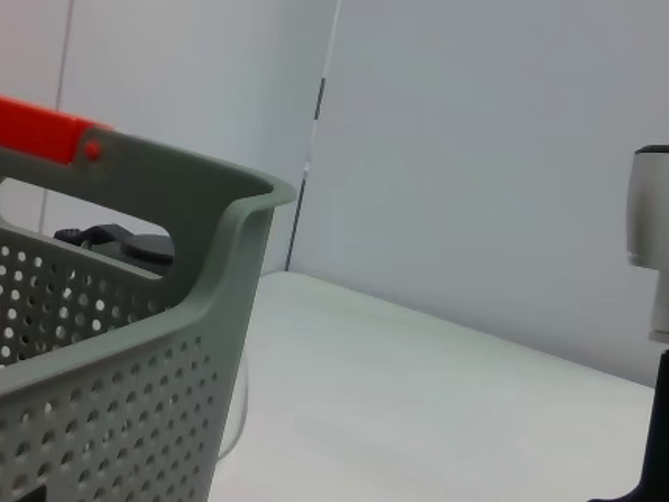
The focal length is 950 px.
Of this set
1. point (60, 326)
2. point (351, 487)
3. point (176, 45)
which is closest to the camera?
point (60, 326)

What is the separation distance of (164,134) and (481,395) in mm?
327

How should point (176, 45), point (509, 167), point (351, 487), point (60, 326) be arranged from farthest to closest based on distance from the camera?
point (509, 167), point (176, 45), point (351, 487), point (60, 326)

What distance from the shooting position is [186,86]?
0.75 m

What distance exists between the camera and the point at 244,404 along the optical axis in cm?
56.5

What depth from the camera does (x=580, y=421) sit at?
760 mm

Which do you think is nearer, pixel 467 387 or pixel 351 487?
pixel 351 487

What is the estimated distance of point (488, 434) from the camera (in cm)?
69.5

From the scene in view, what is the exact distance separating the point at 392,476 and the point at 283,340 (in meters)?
0.23

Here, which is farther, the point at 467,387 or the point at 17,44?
the point at 467,387

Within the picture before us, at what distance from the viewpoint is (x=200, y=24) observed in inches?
29.38

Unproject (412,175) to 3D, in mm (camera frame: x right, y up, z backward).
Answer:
(78, 76, -952)

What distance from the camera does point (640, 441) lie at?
0.74m

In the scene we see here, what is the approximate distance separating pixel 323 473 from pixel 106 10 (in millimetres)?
339

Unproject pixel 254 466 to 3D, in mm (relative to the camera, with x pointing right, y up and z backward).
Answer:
(-48, -130, -576)

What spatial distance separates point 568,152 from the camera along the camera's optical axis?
0.89 meters

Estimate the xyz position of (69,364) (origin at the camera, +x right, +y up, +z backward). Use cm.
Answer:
(-7.4, -3.2, -26.9)

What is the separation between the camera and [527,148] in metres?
0.91

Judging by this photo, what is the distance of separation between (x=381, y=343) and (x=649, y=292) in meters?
0.26

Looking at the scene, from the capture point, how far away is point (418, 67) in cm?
93.1

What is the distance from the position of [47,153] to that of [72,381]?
215 millimetres

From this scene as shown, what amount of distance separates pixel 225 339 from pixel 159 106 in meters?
0.39

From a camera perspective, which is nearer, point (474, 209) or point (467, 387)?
point (467, 387)
